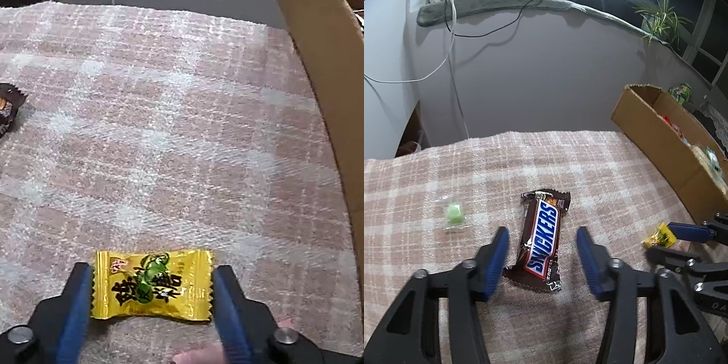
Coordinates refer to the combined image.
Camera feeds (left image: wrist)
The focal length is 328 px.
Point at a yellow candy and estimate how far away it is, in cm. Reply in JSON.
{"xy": [152, 286], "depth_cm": 11.7}
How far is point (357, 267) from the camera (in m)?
0.118
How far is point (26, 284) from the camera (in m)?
0.131
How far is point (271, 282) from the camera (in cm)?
12.1
